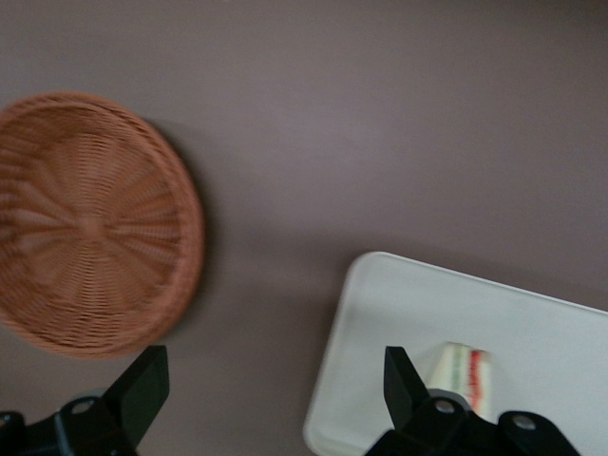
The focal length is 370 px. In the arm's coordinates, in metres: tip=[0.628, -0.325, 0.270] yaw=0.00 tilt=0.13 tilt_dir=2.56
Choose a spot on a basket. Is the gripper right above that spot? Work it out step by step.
Basket: at (102, 218)
Going straight down, the gripper lands at: (318, 256)
Gap right in the picture ≈ -0.255 m
Gap up in the picture ≈ 0.047 m
Picture right, in the arm's axes = (cos(yaw), sin(yaw)) = (cos(0.00), sin(0.00)) = (1.000, 0.000)
Picture up, in the arm's axes = (-sin(yaw), cos(yaw)) = (0.000, 1.000)
Move = gap right × picture right + gap up × picture up = -0.255 × (1.000, 0.000) + 0.047 × (0.000, 1.000) = (-0.255, 0.047) m
Goal = tip + move = (0.628, -0.325) + (-0.255, 0.047) = (0.373, -0.278) m
Length of the move = √((-0.255)² + 0.047²) = 0.259 m
Lined up (within 0.02 m)? 0.259 ≥ 0.02, so no
